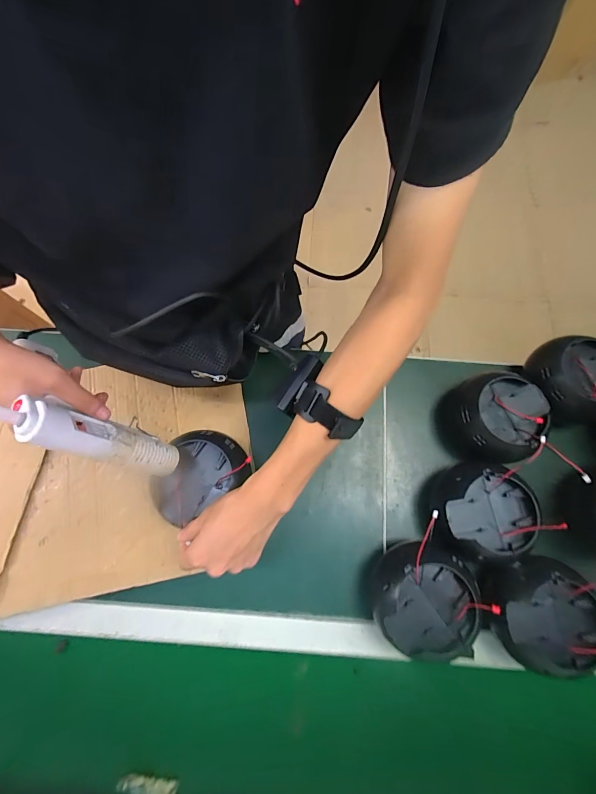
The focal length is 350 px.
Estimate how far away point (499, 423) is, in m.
0.466
